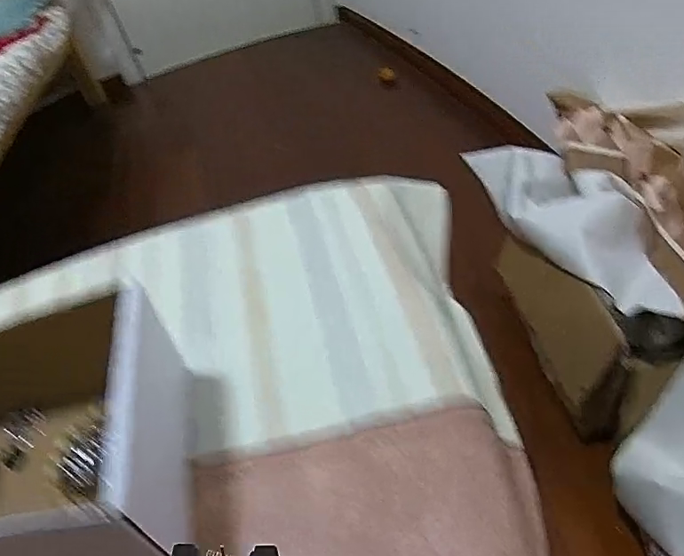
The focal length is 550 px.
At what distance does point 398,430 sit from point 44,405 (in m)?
0.197

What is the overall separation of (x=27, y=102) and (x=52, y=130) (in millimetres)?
929

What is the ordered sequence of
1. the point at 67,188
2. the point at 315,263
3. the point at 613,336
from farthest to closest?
the point at 67,188
the point at 613,336
the point at 315,263

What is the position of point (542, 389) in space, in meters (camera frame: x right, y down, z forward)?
(0.298, 0.145, 0.758)

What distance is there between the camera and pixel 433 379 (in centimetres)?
25.8

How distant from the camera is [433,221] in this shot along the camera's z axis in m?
0.406

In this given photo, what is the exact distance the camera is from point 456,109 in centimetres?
144.2

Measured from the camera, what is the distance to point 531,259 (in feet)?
2.387

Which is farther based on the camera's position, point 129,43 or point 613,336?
point 129,43

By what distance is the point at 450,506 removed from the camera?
20.9 cm

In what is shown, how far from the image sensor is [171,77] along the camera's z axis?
2.073 metres

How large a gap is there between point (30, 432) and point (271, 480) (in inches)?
5.90

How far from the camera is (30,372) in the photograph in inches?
10.12

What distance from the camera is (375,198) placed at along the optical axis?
0.382 meters

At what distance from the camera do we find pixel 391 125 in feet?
4.613

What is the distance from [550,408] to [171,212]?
3.073 feet

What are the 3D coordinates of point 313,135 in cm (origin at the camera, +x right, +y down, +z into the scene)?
(-6.3, -38.1, 142.7)

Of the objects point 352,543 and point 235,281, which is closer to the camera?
point 352,543

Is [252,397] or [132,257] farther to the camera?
[132,257]

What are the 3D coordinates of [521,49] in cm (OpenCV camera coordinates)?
(39.0, -49.3, 104.2)

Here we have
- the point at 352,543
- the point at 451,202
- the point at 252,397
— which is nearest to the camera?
the point at 352,543

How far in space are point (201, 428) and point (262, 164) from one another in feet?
3.826

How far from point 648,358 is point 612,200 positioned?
22.0 centimetres
